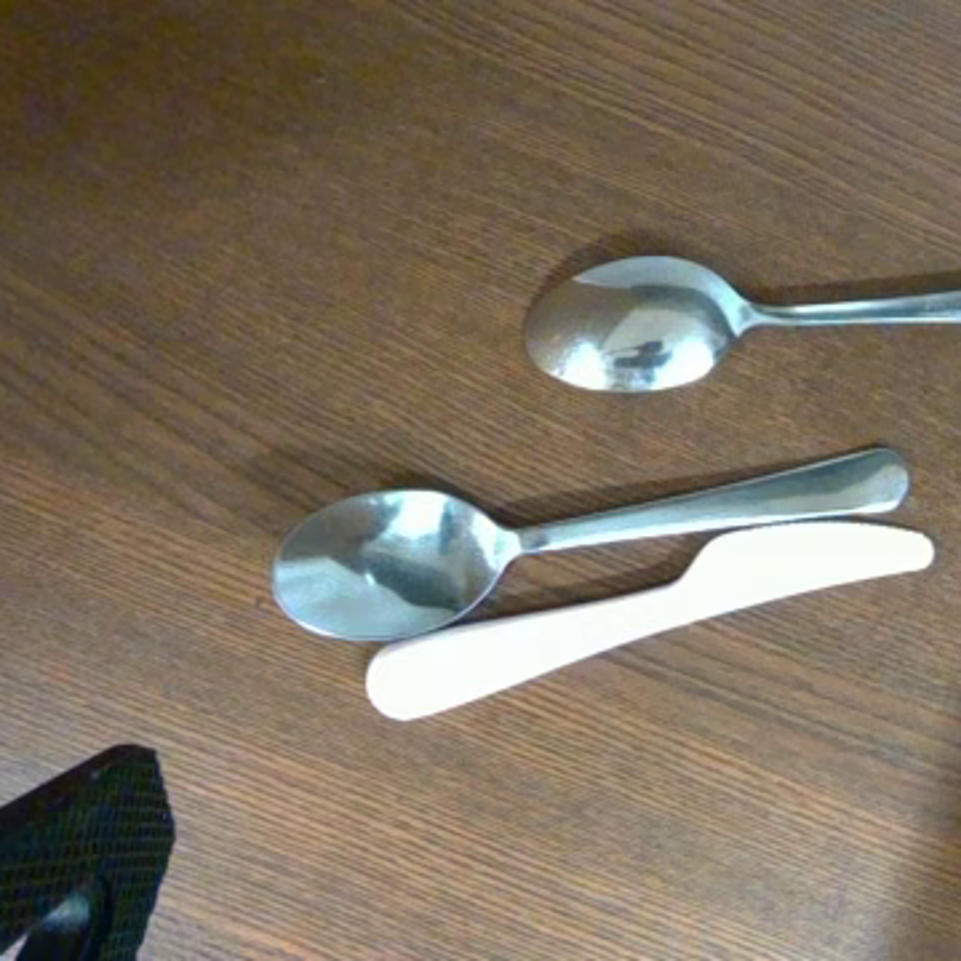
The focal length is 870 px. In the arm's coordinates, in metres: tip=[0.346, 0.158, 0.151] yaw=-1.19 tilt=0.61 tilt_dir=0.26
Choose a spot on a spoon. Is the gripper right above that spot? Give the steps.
Spoon: at (639, 324)
Spot straight below the gripper: (536, 679)
Gap right in the picture ~ 0.030 m
Gap up in the picture ~ 0.107 m
Picture right, in the arm's axes = (cos(yaw), sin(yaw)) = (cos(-1.19), sin(-1.19)) = (0.372, -0.928)
Picture up, in the arm's axes = (-sin(yaw), cos(yaw)) = (0.928, 0.372)
Move = gap right * picture right + gap up * picture up = 0.030 * (0.372, -0.928) + 0.107 * (0.928, 0.372) = (0.110, 0.012) m
New position = tip + move = (0.346, 0.158) + (0.110, 0.012) = (0.456, 0.170) m
Distance to move = sqrt(0.110**2 + 0.012**2) = 0.111 m
Lined up (within 0.02 m)? 0.111 >= 0.02, so no
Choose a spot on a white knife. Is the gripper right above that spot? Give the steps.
White knife: at (436, 671)
Spot straight below the gripper: (536, 679)
Gap right in the picture ~ -0.028 m
Gap up in the picture ~ 0.003 m
Picture right, in the arm's axes = (cos(yaw), sin(yaw)) = (cos(-1.19), sin(-1.19)) = (0.372, -0.928)
Picture up, in the arm's axes = (-sin(yaw), cos(yaw)) = (0.928, 0.372)
Move = gap right * picture right + gap up * picture up = -0.028 * (0.372, -0.928) + 0.003 * (0.928, 0.372) = (-0.008, 0.027) m
New position = tip + move = (0.346, 0.158) + (-0.008, 0.027) = (0.338, 0.185) m
Distance to move = sqrt((-0.008)**2 + 0.027**2) = 0.028 m
Lined up (within 0.02 m)? 0.028 >= 0.02, so no
